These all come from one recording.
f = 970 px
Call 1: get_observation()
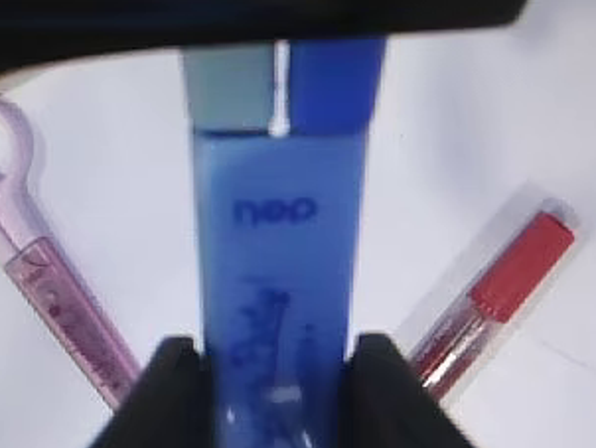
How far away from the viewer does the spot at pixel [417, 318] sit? 0.300 metres or so.
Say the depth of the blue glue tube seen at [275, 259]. The blue glue tube seen at [275, 259] sits about 0.103 metres away.
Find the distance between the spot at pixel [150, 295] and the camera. 0.324 metres.
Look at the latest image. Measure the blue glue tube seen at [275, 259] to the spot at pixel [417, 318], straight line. Roughly 0.202 metres in a straight line.
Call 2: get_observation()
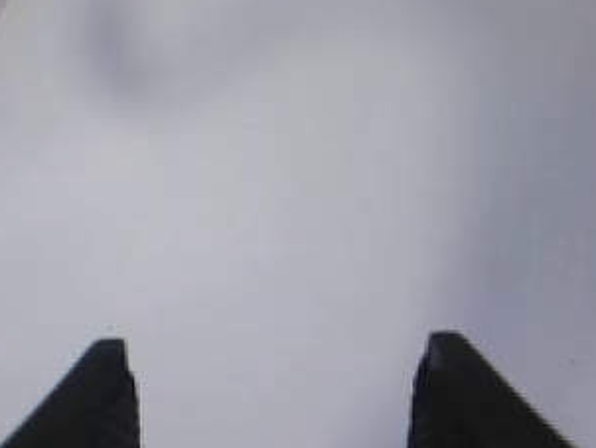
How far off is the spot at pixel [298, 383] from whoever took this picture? 0.296 metres or so.
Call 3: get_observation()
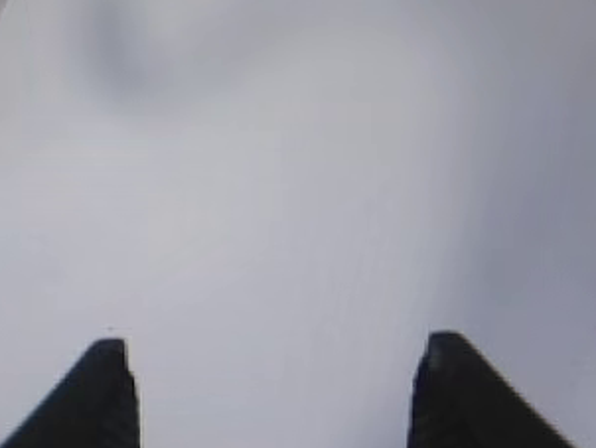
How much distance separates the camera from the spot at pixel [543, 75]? That's 0.266 metres.
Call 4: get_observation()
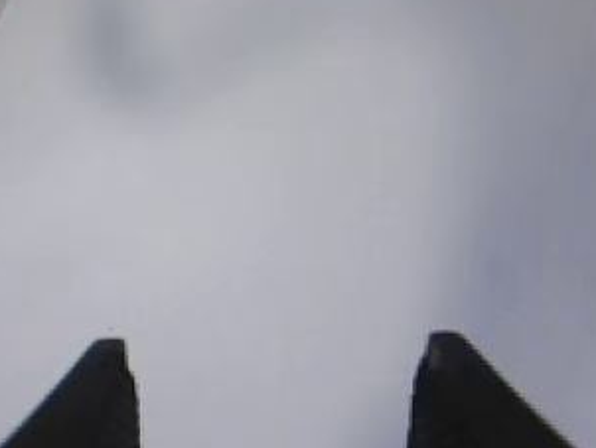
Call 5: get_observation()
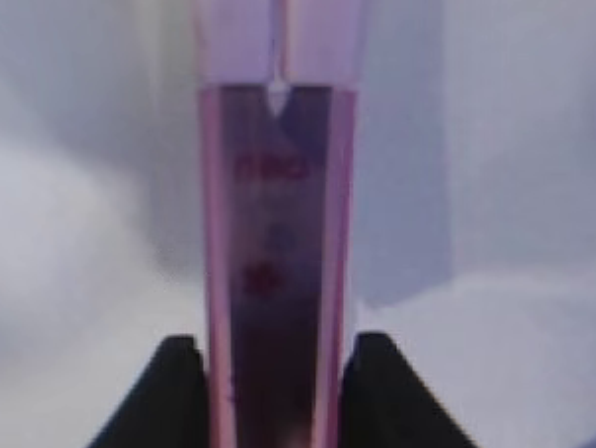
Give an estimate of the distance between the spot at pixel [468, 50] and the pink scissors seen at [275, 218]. About 0.042 metres.
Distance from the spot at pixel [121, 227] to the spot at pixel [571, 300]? Around 0.068 metres, point to point.
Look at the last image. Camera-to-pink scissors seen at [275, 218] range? Estimated at 0.104 metres.
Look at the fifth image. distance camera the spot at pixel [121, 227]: Roughly 0.139 metres from the viewpoint.
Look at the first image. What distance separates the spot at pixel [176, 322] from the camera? It's roughly 0.323 metres from the lens.
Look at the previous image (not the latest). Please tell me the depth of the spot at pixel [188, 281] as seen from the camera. The camera is 0.284 metres from the spot at pixel [188, 281].
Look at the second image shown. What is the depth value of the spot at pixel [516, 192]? Roughly 0.277 metres.
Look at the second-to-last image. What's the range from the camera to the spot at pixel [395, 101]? Looks like 0.268 metres.
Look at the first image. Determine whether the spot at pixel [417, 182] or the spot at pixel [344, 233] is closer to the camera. Looks like the spot at pixel [344, 233].
